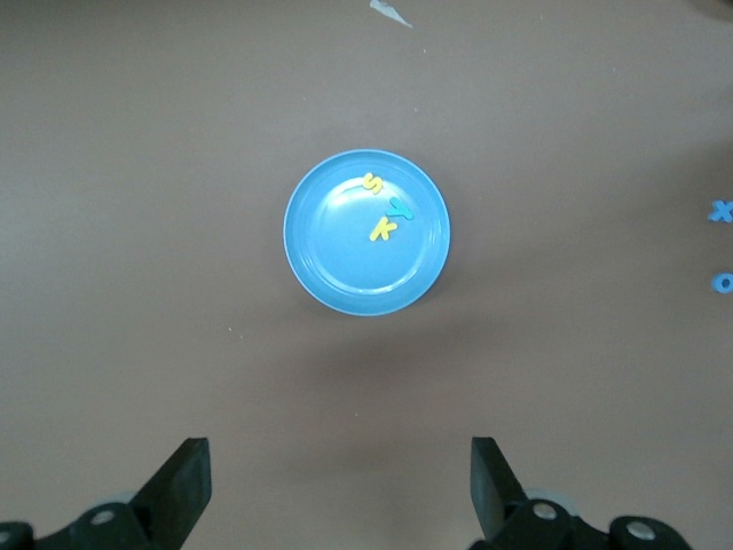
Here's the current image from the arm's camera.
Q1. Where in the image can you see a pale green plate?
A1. This photo doesn't show any pale green plate.

